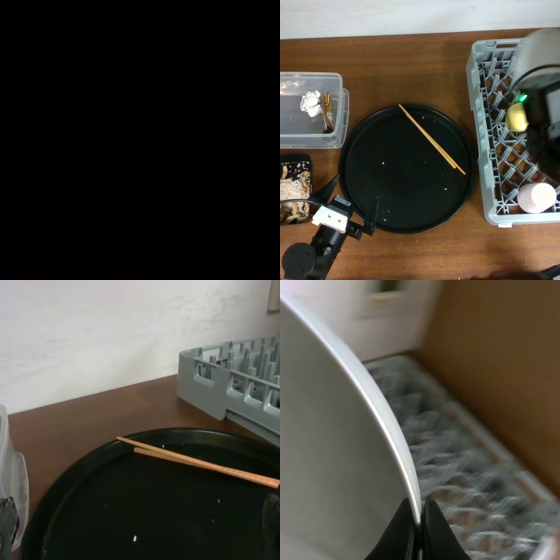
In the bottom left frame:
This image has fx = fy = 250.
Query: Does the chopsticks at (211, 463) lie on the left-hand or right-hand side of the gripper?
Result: To grasp the chopsticks at (211, 463), the jaws have to slide right.
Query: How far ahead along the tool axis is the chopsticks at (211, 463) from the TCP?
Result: The approach depth from the fingertips to the chopsticks at (211, 463) is about 9.5 in.
